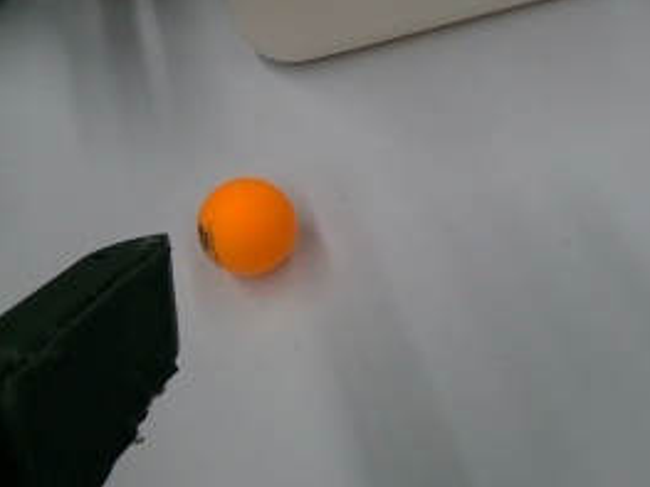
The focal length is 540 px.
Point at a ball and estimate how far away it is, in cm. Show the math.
Location: (248, 226)
Edge pixels: (198, 227), (297, 227)
Apparent size = 297 - 198 = 99 px
Actual size ≈ 3.8 cm
Depth = focal length · actual size / apparent size = 540 · 3.8 / 99 = 20.7 cm
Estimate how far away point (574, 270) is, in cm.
23.2
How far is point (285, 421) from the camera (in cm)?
20.0
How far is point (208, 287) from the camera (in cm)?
22.9
